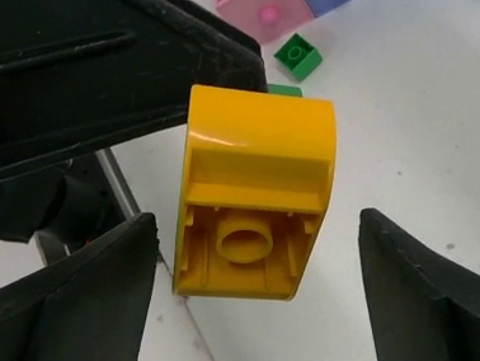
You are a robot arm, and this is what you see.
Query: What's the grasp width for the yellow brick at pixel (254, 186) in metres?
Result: approximately 0.032 m
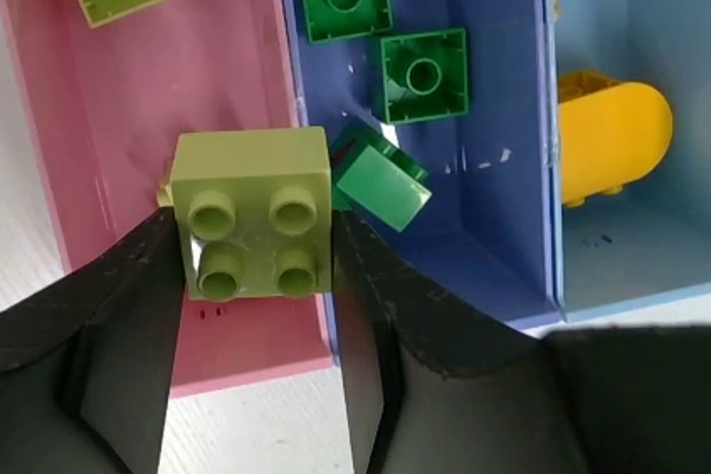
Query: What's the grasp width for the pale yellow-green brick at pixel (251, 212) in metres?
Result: approximately 0.032 m
